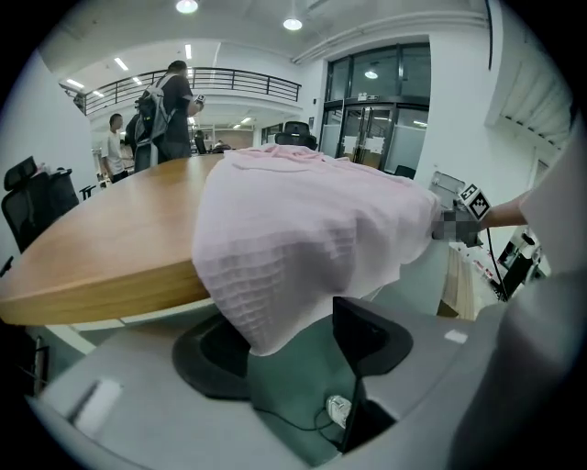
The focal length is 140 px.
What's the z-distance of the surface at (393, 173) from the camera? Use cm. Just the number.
296.2
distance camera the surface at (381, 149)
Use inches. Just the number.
117.8
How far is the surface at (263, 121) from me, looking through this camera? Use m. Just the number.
5.452
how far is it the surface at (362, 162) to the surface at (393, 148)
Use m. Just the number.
0.965
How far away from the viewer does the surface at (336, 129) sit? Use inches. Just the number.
155.2
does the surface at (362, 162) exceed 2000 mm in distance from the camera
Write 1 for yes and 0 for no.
1
